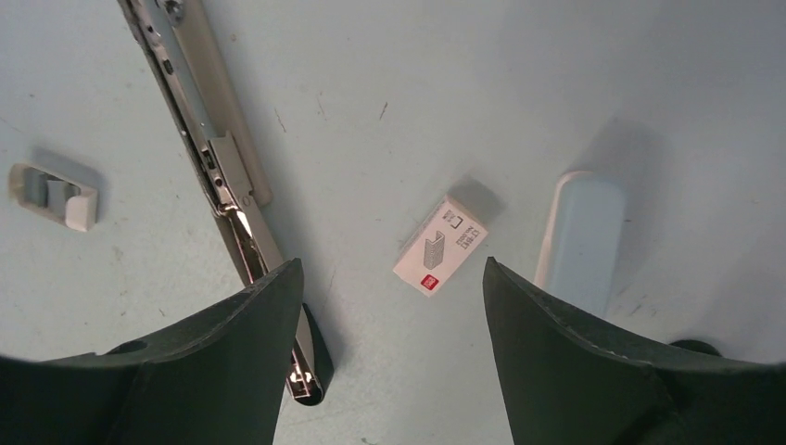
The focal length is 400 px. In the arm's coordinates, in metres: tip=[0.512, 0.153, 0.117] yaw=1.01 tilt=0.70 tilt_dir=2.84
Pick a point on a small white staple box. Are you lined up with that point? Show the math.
Small white staple box: pixel (451, 232)
Where the gripper would land if lowered vertically: (424, 218)
Error right in the picture ≈ 0.017 m
Error up in the picture ≈ -0.006 m
Picture right, in the arm's axes = (cos(yaw), sin(yaw)) = (cos(1.01), sin(1.01)) = (0.532, 0.847)
Picture up, in the arm's axes = (-sin(yaw), cos(yaw)) = (-0.847, 0.532)
Move = error right · picture right + error up · picture up = 0.017 · (0.532, 0.847) + (-0.006) · (-0.847, 0.532) = (0.014, 0.011) m
Goal = tip + move = (0.512, 0.153) + (0.014, 0.011) = (0.526, 0.164) m
Distance to move = √(0.014² + 0.011²) = 0.018 m
Lined up (within 0.02 m)? 0.018 < 0.02, so yes
